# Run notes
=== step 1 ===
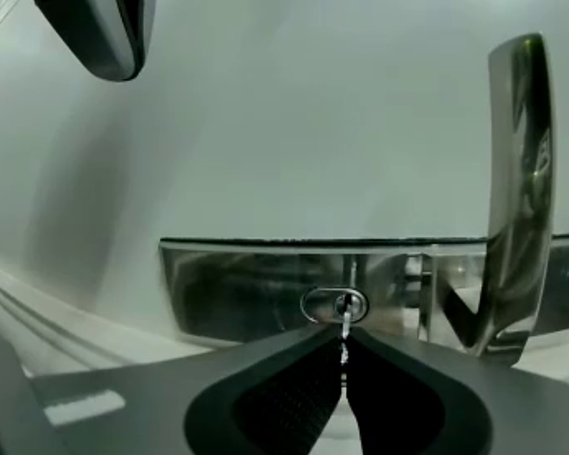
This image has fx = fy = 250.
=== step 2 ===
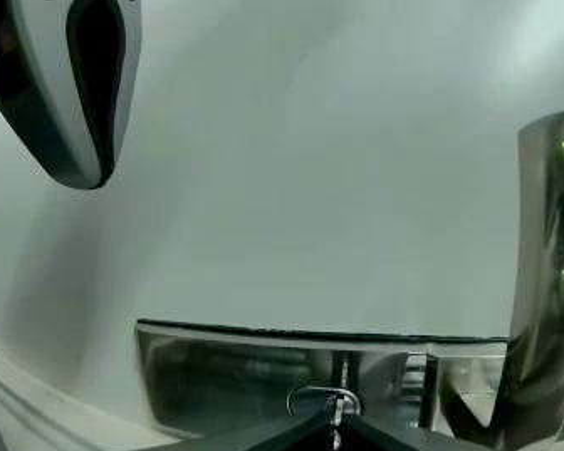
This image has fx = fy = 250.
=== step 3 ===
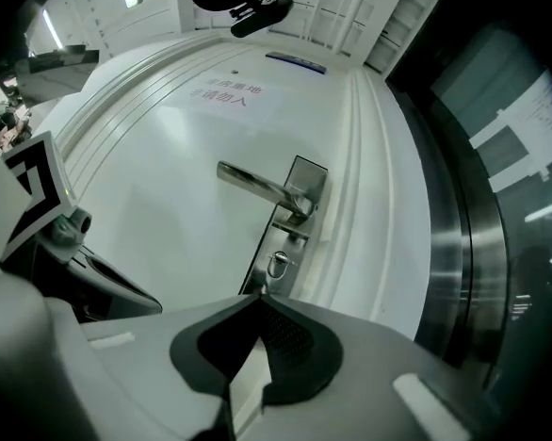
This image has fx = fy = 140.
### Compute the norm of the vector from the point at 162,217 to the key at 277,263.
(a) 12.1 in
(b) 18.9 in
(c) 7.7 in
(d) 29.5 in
c

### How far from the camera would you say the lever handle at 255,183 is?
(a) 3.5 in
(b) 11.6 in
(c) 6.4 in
c

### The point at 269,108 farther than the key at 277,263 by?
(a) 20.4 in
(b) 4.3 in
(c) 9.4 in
b

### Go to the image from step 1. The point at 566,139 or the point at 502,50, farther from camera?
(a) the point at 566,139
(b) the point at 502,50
a

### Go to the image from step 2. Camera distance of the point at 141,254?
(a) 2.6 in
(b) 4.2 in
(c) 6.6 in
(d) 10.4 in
c

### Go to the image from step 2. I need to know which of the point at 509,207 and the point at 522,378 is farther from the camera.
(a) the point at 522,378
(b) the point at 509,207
b

